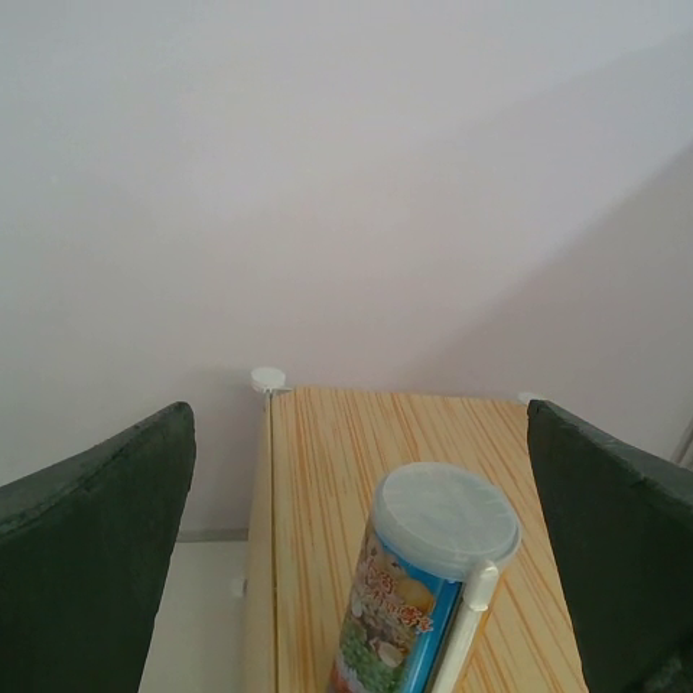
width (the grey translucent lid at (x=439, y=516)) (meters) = 0.06
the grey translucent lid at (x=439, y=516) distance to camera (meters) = 0.23
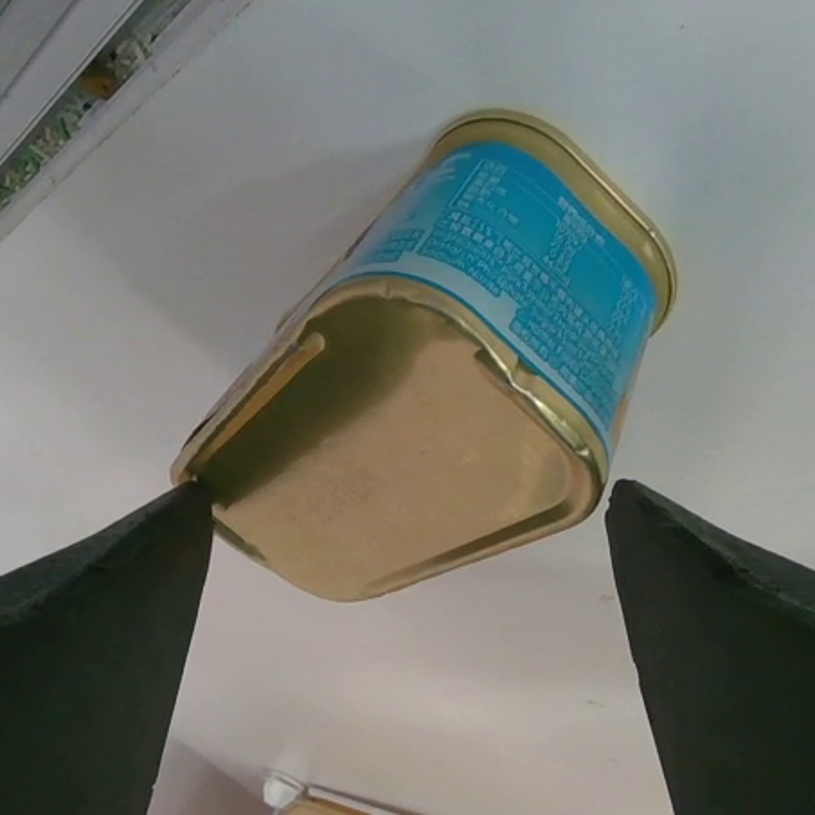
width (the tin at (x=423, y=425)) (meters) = 0.05
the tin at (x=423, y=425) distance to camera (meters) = 0.11
